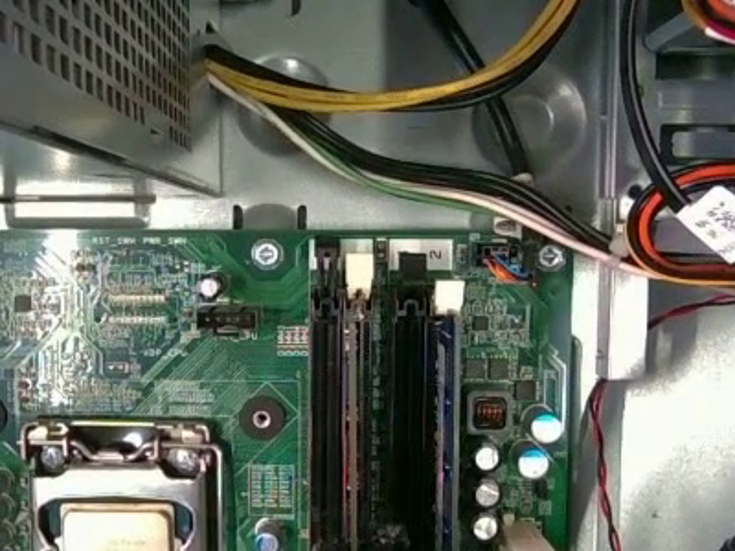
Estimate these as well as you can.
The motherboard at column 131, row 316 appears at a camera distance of 19 cm.
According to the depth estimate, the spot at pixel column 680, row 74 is 20 cm from the camera.
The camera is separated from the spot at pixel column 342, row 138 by 18 cm.
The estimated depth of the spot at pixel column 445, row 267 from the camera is 19 cm.
